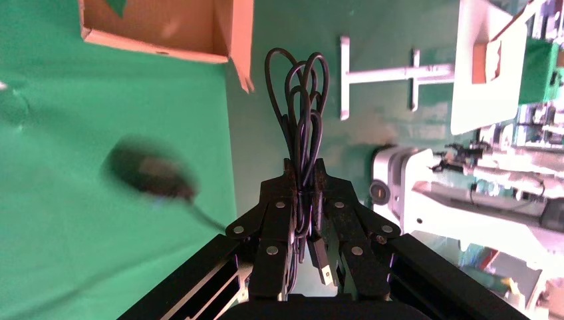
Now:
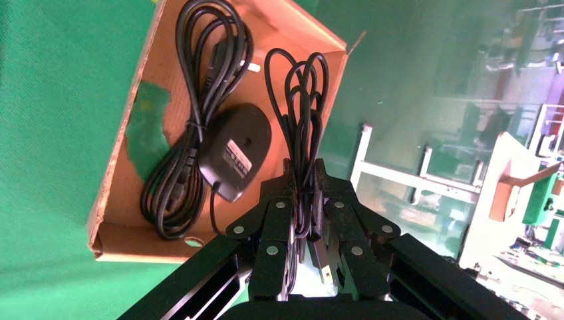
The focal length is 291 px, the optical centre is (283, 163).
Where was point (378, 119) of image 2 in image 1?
[354, 27]
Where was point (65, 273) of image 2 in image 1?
[85, 78]
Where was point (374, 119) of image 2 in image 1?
[350, 29]
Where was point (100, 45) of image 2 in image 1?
out of view
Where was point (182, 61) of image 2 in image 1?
out of view
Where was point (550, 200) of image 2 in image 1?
[556, 74]
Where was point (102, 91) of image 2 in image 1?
out of view
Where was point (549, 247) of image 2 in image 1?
out of view
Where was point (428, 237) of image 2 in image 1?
[438, 141]
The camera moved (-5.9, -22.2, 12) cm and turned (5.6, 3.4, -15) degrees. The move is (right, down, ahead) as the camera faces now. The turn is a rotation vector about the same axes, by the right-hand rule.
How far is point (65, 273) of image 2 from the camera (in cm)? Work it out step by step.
Same point in image 1: (85, 78)
Lens distortion: small
Without the rotation = (85, 78) rotated by (-5.6, -3.4, 15) degrees = (92, 55)
Disparity in y = 55 - 273 = -218 px
Pixels from centre = 55 - 163 = -108 px
Depth = (focal length * move down - pixels from centre * move ahead) / disparity = (291 * (-22.2) - (-108) * 12) / (-218) = (-6460.2 - (-1296)) / (-218) = -5164.2 / (-218) = 23.7 cm
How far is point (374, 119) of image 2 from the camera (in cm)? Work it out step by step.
Same point in image 1: (350, 29)
Lens distortion: small
Without the rotation = (350, 29) rotated by (-5.6, -3.4, 15) degrees = (357, 82)
Disparity in y = 82 - 119 = -37 px
Pixels from centre = 82 - 163 = -81 px
Depth = (focal length * move down - pixels from centre * move ahead) / disparity = (291 * (-22.2) - (-81) * 12) / (-37) = (-6460.2 - (-972)) / (-37) = -5488.2 / (-37) = 148.3 cm
